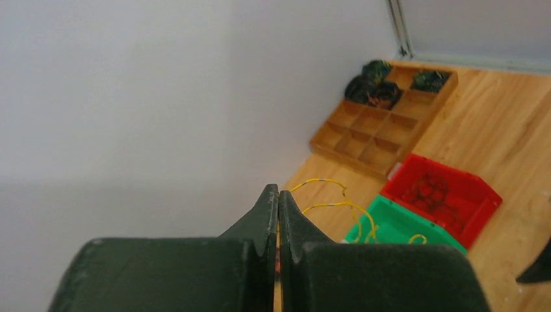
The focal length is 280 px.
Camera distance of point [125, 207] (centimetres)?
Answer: about 59.6cm
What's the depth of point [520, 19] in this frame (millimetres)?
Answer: about 665mm
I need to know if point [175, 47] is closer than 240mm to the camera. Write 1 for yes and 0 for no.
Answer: 0
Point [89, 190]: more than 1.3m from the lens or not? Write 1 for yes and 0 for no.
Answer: 0
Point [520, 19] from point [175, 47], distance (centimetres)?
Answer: about 79.8cm
